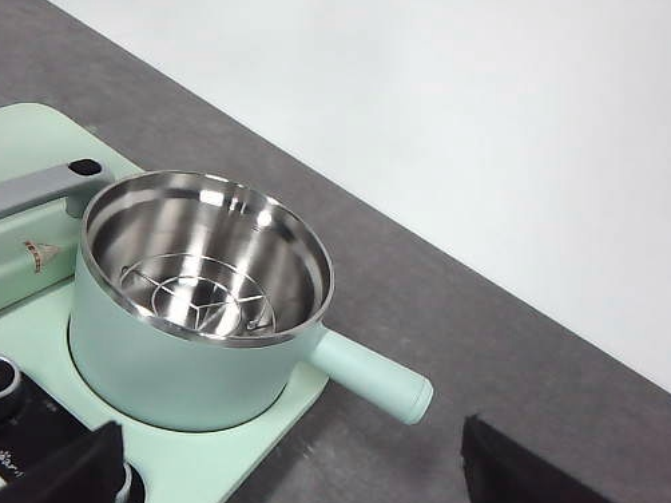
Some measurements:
Is the gripper more to the left than the small steamer at (199, 311) is? Return a boolean. -> false
I want to know how far the small steamer at (199, 311) is from the camera. -> Approximately 398 mm.
